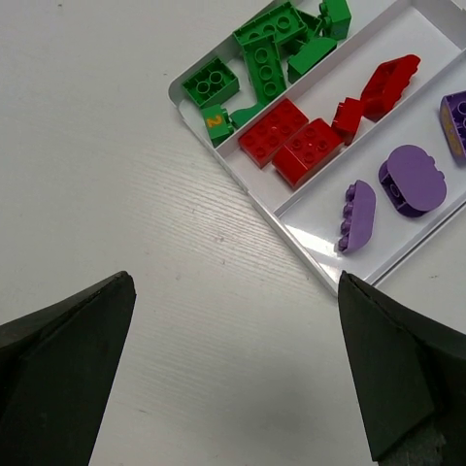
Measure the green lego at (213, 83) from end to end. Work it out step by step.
Actual span ≈ 4.8 cm
Edge pixels: (193, 101), (230, 70)
Apparent span = √((230 - 193)² + (101 - 70)²) = 48 px
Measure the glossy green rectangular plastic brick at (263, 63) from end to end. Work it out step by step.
Actual span ≈ 5.7 cm
Edge pixels: (257, 39), (272, 100)
Apparent span = √((272 - 257)² + (100 - 39)²) = 63 px
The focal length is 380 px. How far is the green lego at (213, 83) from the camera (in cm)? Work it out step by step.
Depth = focal length · actual span / apparent span = 380 · 4.8 / 48 = 38.0 cm
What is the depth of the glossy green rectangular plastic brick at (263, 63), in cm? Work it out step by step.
Depth = focal length · actual span / apparent span = 380 · 5.7 / 63 = 34.4 cm
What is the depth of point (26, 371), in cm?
7.8
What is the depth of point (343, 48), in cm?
36.9
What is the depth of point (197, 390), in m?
0.357
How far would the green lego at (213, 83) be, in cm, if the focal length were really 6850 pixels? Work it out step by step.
Depth = focal length · actual span / apparent span = 6850 · 4.8 / 48 = 685.0 cm
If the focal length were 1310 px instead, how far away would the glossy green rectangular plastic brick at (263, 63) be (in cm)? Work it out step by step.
Depth = focal length · actual span / apparent span = 1310 · 5.7 / 63 = 118.5 cm
